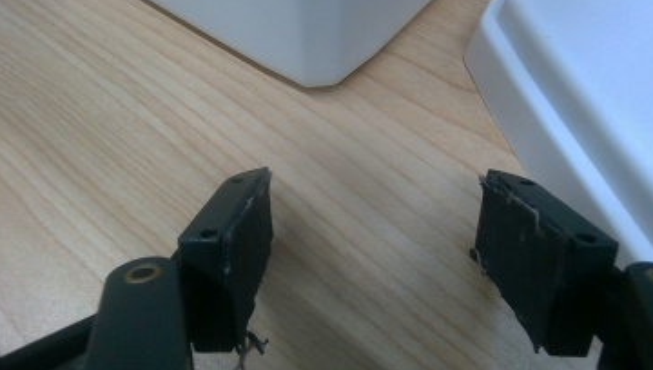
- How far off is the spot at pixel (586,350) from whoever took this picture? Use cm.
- Around 6.7 cm
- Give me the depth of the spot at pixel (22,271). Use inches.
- Around 4.2 in
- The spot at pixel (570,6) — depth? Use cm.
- Around 11.2 cm
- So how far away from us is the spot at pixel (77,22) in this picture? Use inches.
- Around 6.1 in
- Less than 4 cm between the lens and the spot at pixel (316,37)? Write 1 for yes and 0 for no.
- 0
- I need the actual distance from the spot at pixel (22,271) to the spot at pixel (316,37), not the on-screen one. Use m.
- Around 0.101 m
